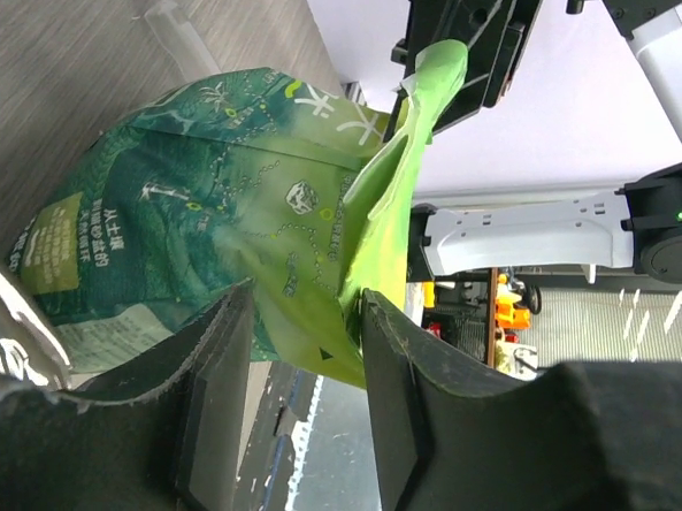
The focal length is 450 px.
find the forward offset of the green bag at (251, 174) from the fingertips along the gripper's axis
Roughly is fine.
6 cm
Left or right: where is the green bag relative to the jaws?
left
